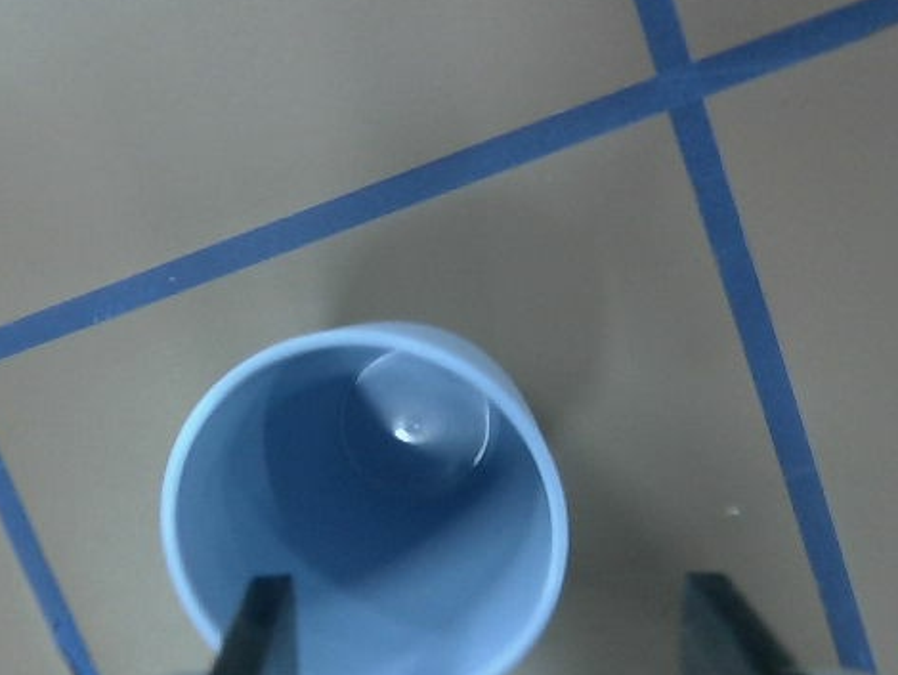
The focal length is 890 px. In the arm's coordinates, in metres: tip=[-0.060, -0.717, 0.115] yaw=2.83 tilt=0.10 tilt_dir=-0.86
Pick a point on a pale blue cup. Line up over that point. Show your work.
Pale blue cup: at (369, 461)
Where the gripper would land: (506, 472)
Gap right in the image ≈ -0.043 m
Gap up in the image ≈ 0.001 m
Image right, in the arm's axes = (cos(yaw), sin(yaw)) = (cos(2.83), sin(2.83)) = (-0.952, 0.307)
Image up, in the arm's axes = (-sin(yaw), cos(yaw)) = (-0.307, -0.952)
Move = gap right × image right + gap up × image up = -0.043 × (-0.952, 0.307) + 0.001 × (-0.307, -0.952) = (0.041, -0.014) m
Goal = tip + move = (-0.060, -0.717) + (0.041, -0.014) = (-0.019, -0.731) m
Length of the move = √(0.041² + (-0.014)²) = 0.043 m
Lined up before moving (within 0.02 m)? 0.043 ≥ 0.02, so no
